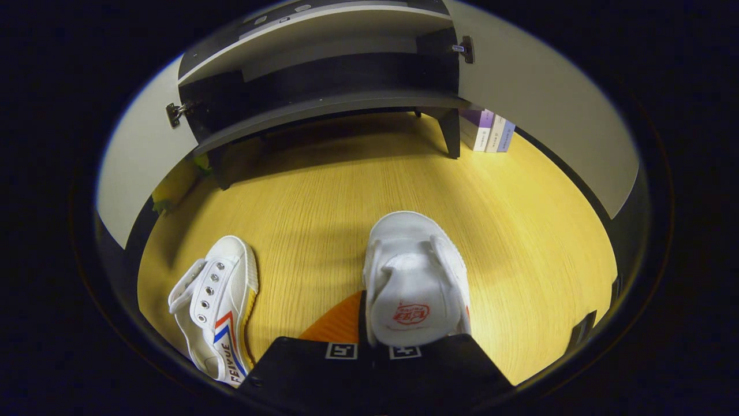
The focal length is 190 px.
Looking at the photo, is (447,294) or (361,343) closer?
(361,343)

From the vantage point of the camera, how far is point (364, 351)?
6.3cm

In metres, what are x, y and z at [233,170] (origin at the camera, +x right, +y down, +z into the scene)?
(-0.342, -0.122, 0.351)

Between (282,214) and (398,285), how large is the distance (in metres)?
0.201

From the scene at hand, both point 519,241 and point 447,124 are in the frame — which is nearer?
point 519,241

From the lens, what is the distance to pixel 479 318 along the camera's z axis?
0.430ft

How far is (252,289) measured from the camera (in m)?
0.151

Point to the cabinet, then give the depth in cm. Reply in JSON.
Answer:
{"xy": [323, 107], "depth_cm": 19.5}

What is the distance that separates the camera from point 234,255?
0.494ft

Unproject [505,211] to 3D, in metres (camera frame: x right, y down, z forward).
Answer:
(0.195, -0.003, 0.215)

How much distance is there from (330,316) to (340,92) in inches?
13.56

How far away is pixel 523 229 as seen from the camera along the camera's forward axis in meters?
0.191

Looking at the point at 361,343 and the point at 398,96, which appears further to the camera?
the point at 398,96

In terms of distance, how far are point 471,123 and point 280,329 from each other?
1.574 ft

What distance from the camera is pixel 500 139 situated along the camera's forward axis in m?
0.286

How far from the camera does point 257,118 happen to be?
21.3 cm

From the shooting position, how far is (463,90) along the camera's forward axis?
177 millimetres

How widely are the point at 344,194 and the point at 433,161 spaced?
0.560ft
